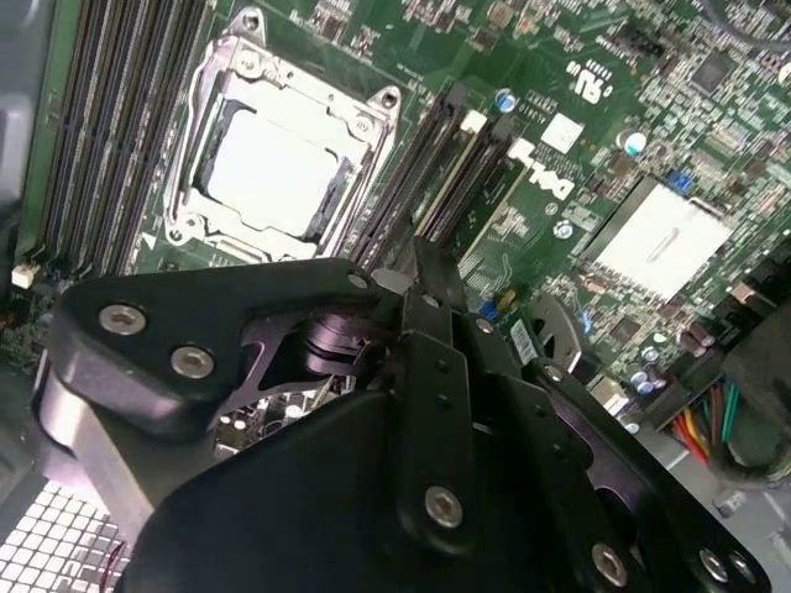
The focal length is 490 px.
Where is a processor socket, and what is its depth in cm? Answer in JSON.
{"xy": [281, 157], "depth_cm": 19.1}
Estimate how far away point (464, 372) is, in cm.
9.9
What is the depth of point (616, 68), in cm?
18.2
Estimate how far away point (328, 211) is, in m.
0.20
